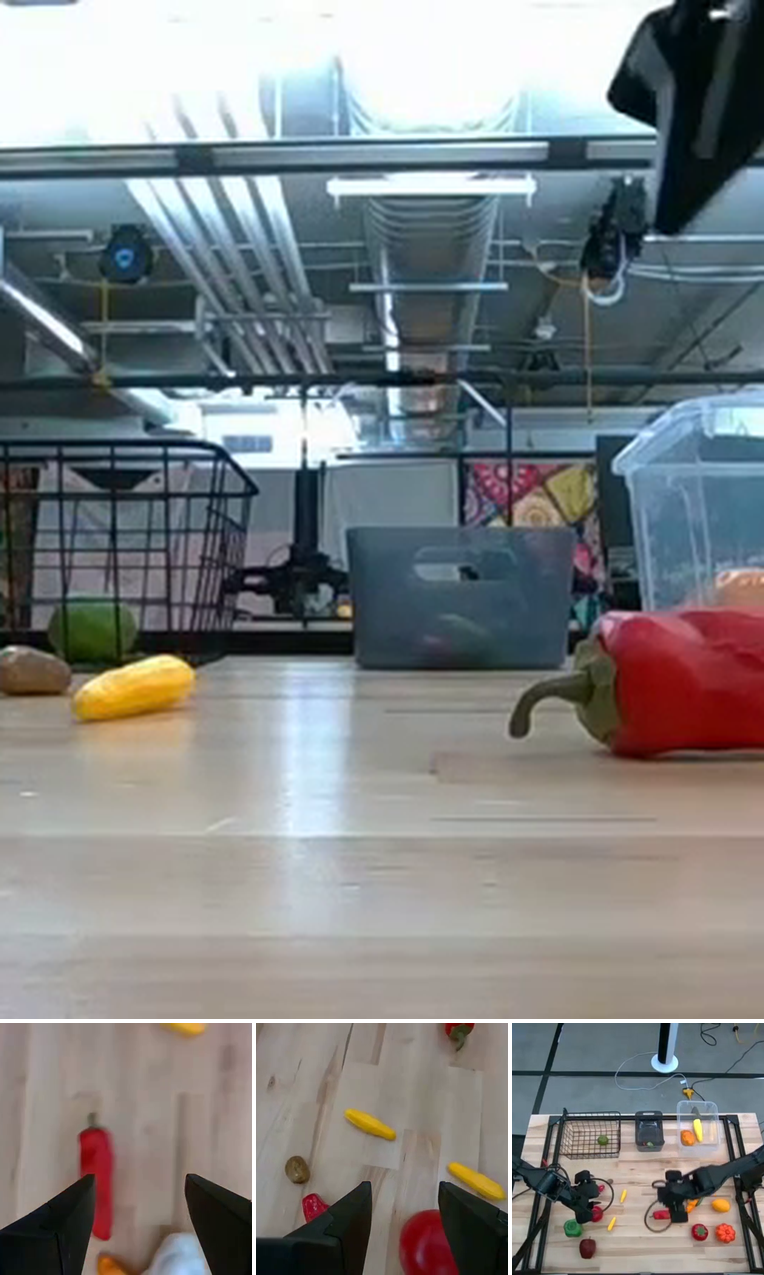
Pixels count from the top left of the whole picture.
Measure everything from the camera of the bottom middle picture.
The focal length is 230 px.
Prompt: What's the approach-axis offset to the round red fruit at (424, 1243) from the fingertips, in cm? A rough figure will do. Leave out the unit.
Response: 5

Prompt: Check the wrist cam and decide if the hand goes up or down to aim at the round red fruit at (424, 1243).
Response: down

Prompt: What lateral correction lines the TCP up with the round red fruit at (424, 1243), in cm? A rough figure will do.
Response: 2 right

